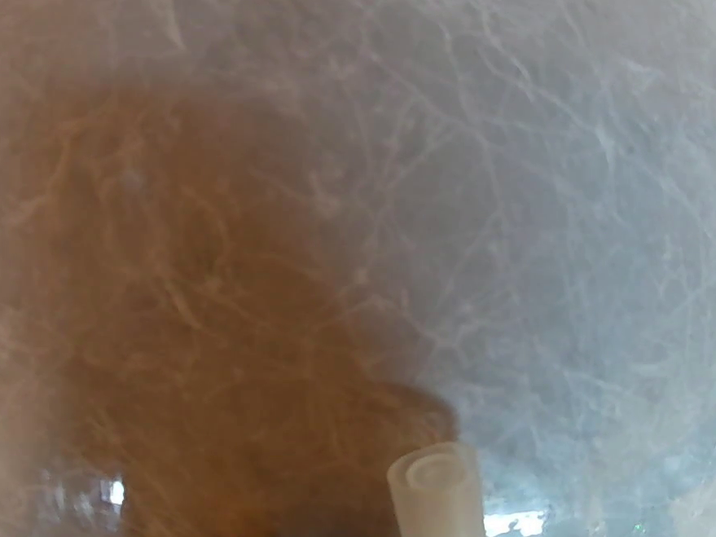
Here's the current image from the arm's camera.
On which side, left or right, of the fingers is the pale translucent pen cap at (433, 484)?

Right

